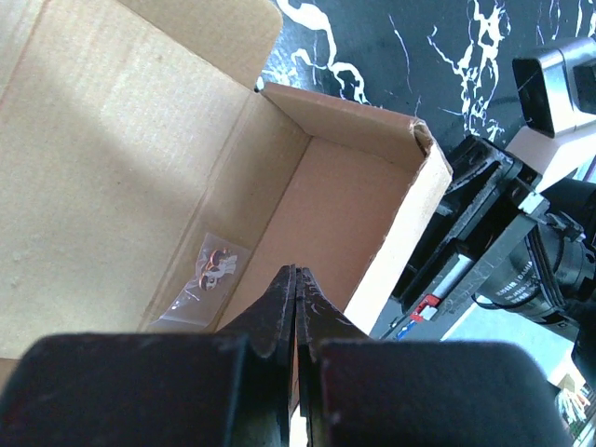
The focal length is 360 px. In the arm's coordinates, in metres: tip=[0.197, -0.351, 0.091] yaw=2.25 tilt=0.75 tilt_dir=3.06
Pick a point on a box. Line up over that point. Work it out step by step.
Box: at (142, 144)
Where the gripper would land: (220, 219)
Gap right in the image ~ -0.038 m
Gap up in the image ~ 0.046 m
Image right, in the arm's axes = (cos(yaw), sin(yaw)) = (cos(2.25), sin(2.25)) = (-0.628, 0.778)
Image up, in the arm's axes = (-sin(yaw), cos(yaw)) = (-0.778, -0.628)
Move = gap right * image right + gap up * image up = -0.038 * (-0.628, 0.778) + 0.046 * (-0.778, -0.628) = (-0.012, -0.058) m
New position = tip + move = (0.197, -0.351) + (-0.012, -0.058) = (0.185, -0.409) m
Distance to move = sqrt((-0.012)**2 + (-0.058)**2) = 0.059 m
Lined up to begin with (within 0.02 m)? 0.059 >= 0.02, so no
